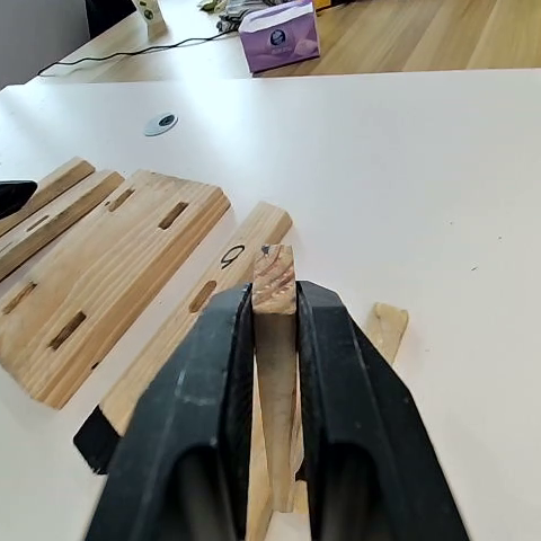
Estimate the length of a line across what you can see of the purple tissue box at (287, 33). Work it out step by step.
Actual size ≈ 11.6 cm
Endpoints: (243, 45), (316, 26)
Apparent size = √((316 − 243)² + (45 − 26)²) = 75 px
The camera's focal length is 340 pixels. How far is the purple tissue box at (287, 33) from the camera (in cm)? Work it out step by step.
Depth = focal length × actual size ÷ apparent size = 340 × 11.6 ÷ 75 = 52.6 cm
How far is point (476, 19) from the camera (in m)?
0.482
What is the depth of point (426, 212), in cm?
28.4
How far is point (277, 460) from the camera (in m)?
0.111
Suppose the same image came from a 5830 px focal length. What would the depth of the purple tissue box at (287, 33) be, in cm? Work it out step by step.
Depth = focal length × actual size ÷ apparent size = 5830 × 11.6 ÷ 75 = 901.7 cm
